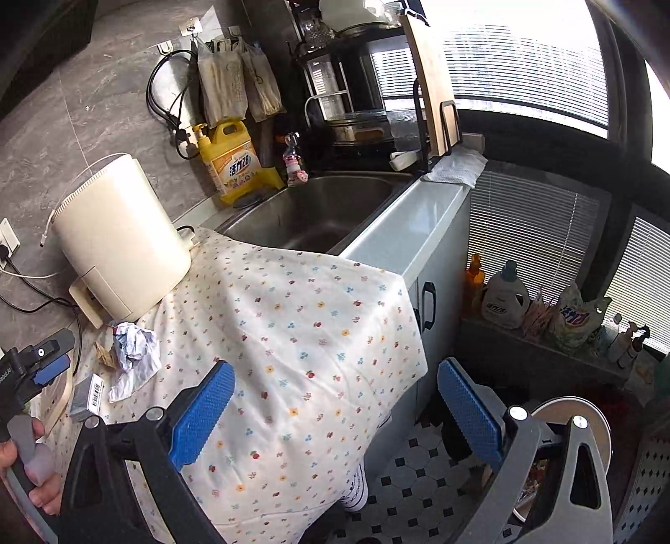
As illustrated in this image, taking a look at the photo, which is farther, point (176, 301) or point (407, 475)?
point (407, 475)

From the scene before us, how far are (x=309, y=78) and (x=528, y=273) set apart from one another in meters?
0.88

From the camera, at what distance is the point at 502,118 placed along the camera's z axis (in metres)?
0.44

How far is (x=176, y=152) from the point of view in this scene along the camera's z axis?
0.51 metres

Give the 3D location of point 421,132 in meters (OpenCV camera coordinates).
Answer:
(0.162, -0.291, 0.401)

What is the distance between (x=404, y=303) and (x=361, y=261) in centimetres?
7.8

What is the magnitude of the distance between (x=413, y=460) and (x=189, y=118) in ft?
4.52

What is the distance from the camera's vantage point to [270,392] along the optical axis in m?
0.21

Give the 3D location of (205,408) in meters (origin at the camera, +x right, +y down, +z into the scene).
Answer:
(-0.048, 0.045, 0.080)

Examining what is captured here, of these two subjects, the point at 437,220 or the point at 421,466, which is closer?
the point at 437,220

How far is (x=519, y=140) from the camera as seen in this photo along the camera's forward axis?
0.45 metres

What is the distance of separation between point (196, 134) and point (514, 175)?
0.84 m

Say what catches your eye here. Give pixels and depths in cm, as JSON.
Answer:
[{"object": "seemingly black-and-white tiled floor", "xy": [415, 469], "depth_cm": 80.0}, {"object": "steel sink", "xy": [318, 209], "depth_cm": 64.1}]

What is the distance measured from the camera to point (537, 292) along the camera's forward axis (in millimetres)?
666

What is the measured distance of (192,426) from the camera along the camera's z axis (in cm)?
6.8

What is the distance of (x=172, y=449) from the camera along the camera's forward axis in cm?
5.4

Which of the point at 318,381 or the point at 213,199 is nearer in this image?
the point at 318,381

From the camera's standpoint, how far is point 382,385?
29.1 cm
